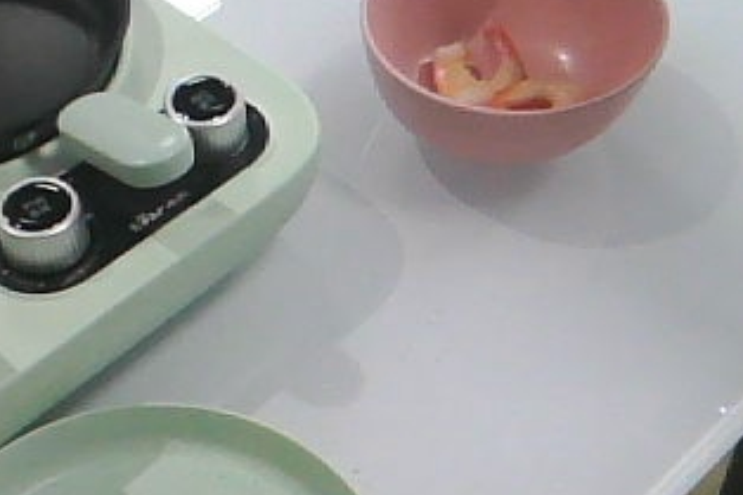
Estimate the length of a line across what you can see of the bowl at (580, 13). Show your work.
Actual span ≈ 12.8 cm
Edge pixels: (365, 42), (666, 42)
Span in the image = 666 − 365 = 301 px
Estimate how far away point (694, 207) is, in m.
0.524
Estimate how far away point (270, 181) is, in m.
0.463
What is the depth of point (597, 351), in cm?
48.2
